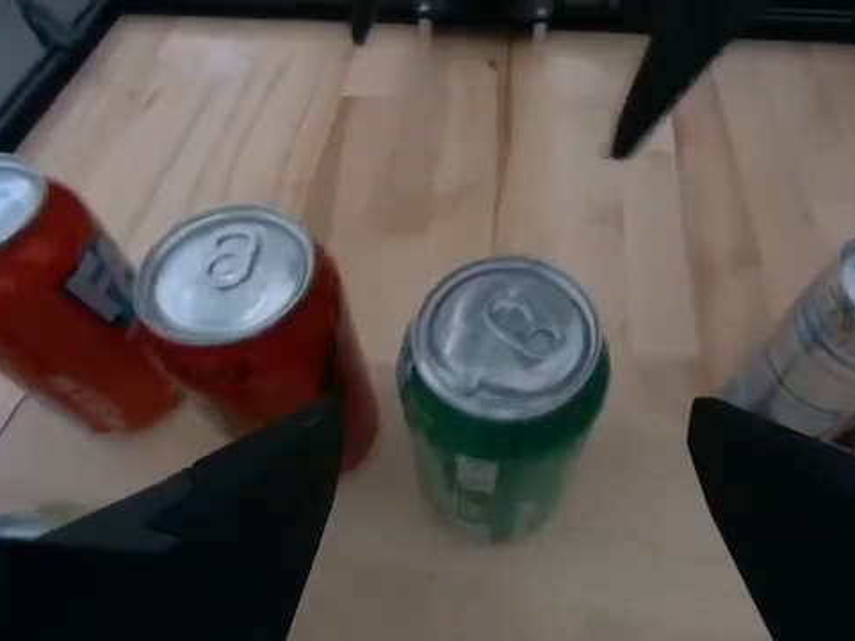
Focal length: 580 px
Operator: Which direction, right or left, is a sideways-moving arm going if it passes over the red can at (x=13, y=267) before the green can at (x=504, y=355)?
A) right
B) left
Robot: A
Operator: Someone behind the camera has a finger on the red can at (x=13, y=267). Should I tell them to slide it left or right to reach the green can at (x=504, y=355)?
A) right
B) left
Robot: A
